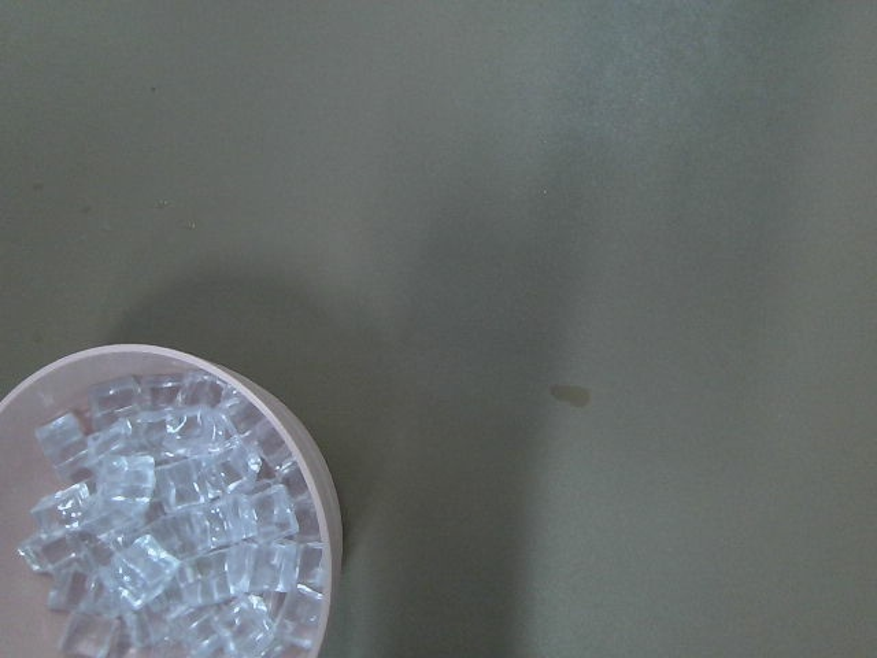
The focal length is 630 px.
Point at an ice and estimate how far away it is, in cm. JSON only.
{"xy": [141, 569], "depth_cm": 30.9}
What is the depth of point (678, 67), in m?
0.351
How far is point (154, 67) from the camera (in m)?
0.408
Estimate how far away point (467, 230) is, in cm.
36.9
